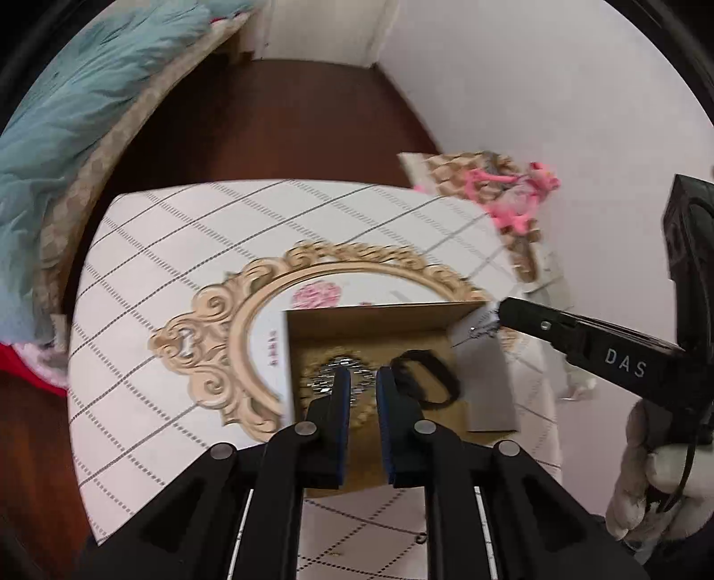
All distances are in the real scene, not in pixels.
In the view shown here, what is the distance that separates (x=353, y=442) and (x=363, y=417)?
0.92 inches

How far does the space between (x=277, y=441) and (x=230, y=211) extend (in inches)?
10.57

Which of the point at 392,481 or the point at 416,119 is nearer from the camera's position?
the point at 392,481

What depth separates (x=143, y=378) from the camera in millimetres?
179

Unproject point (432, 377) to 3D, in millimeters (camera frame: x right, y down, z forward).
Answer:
(72, 72, 253)

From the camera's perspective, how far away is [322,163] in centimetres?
97.9

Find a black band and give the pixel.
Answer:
(424, 379)

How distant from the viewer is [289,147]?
0.969 m

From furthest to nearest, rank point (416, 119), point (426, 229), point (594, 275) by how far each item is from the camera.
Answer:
1. point (416, 119)
2. point (594, 275)
3. point (426, 229)

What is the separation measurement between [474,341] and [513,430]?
91 mm

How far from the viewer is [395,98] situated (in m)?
1.394

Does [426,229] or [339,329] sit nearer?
[339,329]

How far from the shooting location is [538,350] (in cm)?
31.4

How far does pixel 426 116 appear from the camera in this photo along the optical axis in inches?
45.73

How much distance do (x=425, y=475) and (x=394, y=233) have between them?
28.5cm

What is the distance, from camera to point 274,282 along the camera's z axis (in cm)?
25.1

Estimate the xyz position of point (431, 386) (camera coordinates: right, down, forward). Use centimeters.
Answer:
(7.0, 8.1, 25.0)

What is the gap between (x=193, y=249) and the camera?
0.239 m
